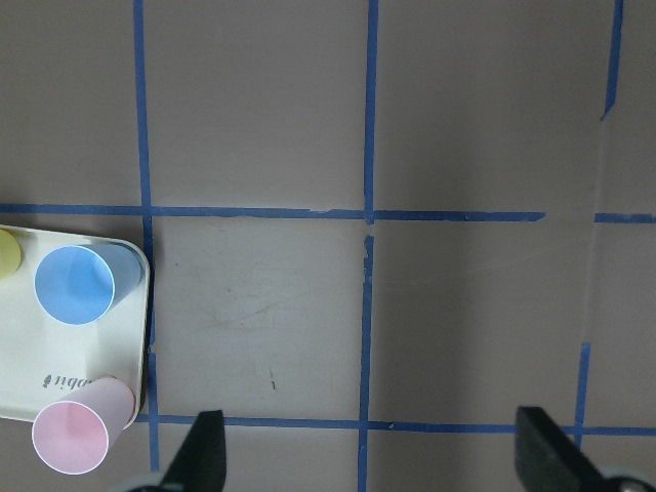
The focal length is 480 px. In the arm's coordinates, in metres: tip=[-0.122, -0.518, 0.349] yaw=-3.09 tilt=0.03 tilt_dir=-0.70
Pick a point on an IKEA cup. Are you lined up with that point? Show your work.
IKEA cup: pixel (80, 281)
Spot straight below the gripper: (352, 270)
Gap right in the image ≈ -0.284 m
Gap up in the image ≈ -0.001 m
Image right, in the arm's axes = (cos(yaw), sin(yaw)) = (cos(-3.09), sin(-3.09)) = (-0.999, -0.052)
Image up, in the arm's axes = (-sin(yaw), cos(yaw)) = (0.052, -0.999)
Move = gap right × image right + gap up × image up = -0.284 × (-0.999, -0.052) + (-0.001) × (0.052, -0.999) = (0.284, 0.016) m
Goal = tip + move = (-0.122, -0.518) + (0.284, 0.016) = (0.162, -0.502) m
Length of the move = √(0.284² + 0.016²) = 0.284 m
Lined up (within 0.02 m)? 0.284 ≥ 0.02, so no
